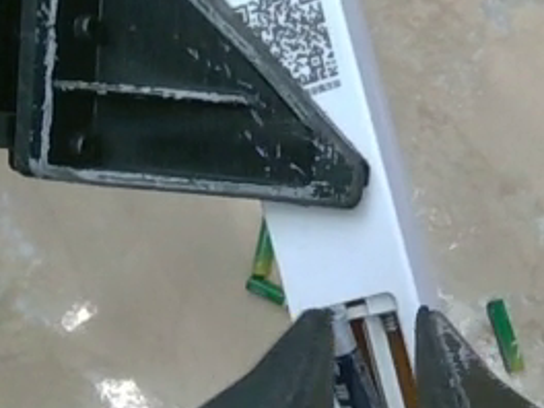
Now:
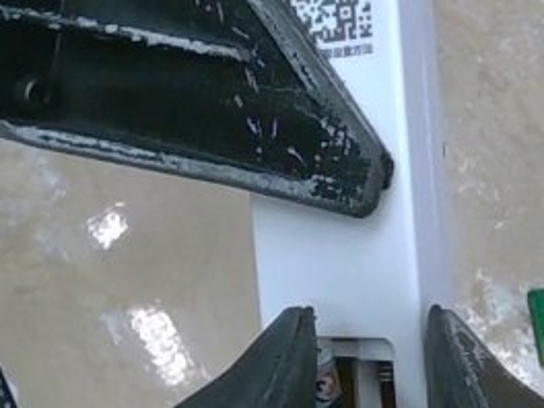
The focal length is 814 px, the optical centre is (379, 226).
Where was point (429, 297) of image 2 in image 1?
moved
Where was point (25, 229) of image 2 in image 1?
[5, 300]
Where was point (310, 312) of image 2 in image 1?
moved
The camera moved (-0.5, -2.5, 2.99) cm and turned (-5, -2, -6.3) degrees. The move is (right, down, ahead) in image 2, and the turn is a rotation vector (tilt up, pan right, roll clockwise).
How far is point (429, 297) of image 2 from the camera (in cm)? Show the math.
Same point in image 1: it moved, so can't triangulate
Depth by eye ≈ 15.1 cm
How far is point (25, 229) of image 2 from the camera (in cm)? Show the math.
Same point in image 1: (5, 300)
Lens distortion: small
With the camera's turn undone = (5, 300) rotated by (5, 2, 6.3) degrees = (38, 189)
Parallax in y = 189 - 229 = -40 px
Pixels from centre = 189 - 226 = -37 px
Depth = (focal length · move down - pixels from centre · move ahead) / parallax = (814 · (-2.5) - (-37) · 2.99) / (-40) = (-2035 - (-110.63)) / (-40) = -1924.37 / (-40) = 48.1 cm
